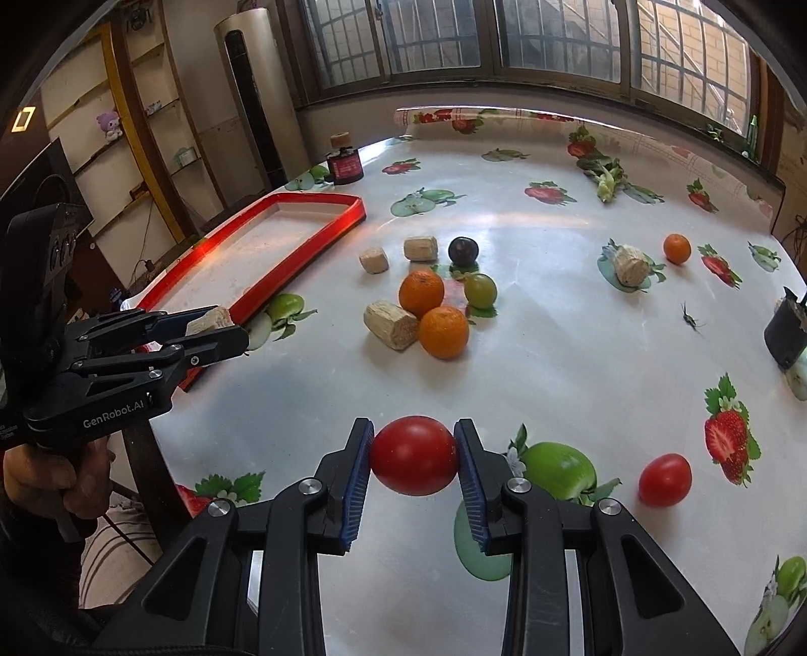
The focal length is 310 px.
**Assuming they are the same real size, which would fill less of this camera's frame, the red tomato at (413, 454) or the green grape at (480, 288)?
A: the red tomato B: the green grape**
B

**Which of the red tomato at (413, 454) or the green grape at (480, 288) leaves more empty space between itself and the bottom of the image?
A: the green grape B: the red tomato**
A

